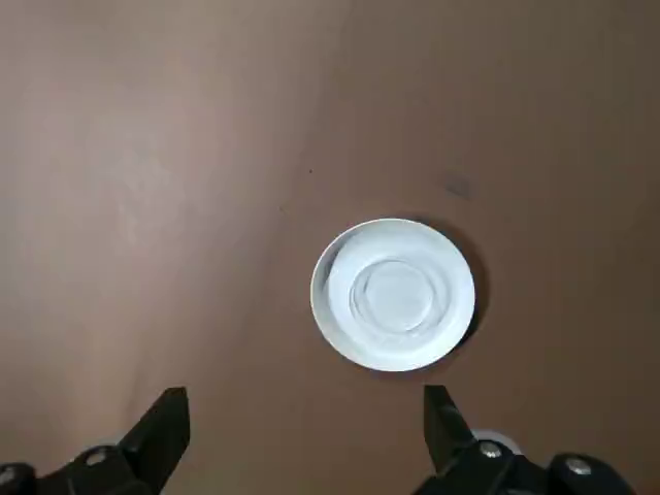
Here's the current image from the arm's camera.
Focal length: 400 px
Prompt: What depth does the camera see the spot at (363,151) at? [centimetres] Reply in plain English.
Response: The camera is 43.2 centimeters from the spot at (363,151).

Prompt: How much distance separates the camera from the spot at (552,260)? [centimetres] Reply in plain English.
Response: The camera is 42.6 centimeters from the spot at (552,260).

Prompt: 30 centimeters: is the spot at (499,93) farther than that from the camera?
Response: Yes

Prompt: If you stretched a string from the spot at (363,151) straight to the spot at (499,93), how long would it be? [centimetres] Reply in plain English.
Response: About 14.7 centimeters apart.

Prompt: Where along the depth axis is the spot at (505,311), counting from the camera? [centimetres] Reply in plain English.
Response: Roughly 44.8 centimeters.

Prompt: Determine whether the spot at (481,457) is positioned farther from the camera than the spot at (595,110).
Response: No

